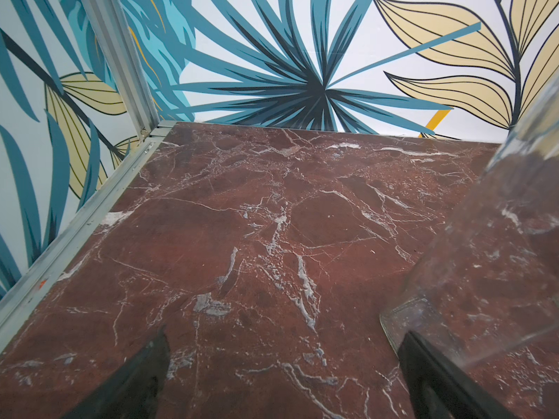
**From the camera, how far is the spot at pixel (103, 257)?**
That's 22.9 cm.

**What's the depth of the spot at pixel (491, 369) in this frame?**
I'd say 17.1 cm.

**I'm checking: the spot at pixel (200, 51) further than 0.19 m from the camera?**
Yes.

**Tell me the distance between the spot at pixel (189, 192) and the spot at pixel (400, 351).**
About 26.5 cm.

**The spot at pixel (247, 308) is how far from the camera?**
Depth: 19.9 cm.

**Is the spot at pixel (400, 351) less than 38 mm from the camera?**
No.

